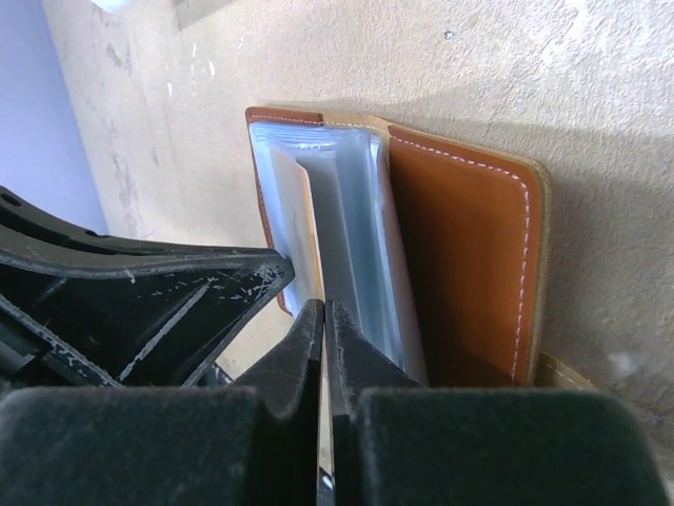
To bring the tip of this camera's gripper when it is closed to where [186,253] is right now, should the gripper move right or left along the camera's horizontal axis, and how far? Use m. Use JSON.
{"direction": "left", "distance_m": 0.056}

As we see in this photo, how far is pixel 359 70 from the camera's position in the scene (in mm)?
148

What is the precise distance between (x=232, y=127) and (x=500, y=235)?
6.55 inches

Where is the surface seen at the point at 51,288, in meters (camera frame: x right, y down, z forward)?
(-0.099, 0.012, 0.155)

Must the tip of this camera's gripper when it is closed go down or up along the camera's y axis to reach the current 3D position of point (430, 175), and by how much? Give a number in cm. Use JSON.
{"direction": "up", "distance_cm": 3.9}

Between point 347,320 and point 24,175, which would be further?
point 24,175

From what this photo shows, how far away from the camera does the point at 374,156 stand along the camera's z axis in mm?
136

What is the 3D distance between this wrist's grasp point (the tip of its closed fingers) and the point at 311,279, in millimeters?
17

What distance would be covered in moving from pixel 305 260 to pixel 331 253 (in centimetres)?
2.1

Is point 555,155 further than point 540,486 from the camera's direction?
Yes

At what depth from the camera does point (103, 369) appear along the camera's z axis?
0.16 meters

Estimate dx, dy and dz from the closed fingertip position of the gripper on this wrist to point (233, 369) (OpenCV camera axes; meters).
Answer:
(-0.078, 0.074, 0.209)

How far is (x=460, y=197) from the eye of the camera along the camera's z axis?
0.391 feet

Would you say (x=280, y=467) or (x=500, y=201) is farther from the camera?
(x=500, y=201)

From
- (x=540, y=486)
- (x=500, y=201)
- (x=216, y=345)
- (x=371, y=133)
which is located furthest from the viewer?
(x=216, y=345)

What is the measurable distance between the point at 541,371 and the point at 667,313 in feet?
0.12

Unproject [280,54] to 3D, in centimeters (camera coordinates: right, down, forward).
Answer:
(-2.2, -7.9, 18.2)

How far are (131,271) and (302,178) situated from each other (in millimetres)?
74

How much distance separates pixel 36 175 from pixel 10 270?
58.1cm

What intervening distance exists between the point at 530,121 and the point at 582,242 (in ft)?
0.10

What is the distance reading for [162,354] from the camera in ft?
0.58

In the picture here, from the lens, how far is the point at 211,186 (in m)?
0.28

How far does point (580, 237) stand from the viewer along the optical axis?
10.6 cm

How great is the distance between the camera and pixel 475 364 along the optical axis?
13.3cm

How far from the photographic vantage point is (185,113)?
0.923 feet

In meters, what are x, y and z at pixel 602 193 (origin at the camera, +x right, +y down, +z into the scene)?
(0.058, -0.013, 0.099)

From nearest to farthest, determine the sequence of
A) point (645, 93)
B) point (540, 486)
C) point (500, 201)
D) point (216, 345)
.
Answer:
point (540, 486) < point (645, 93) < point (500, 201) < point (216, 345)
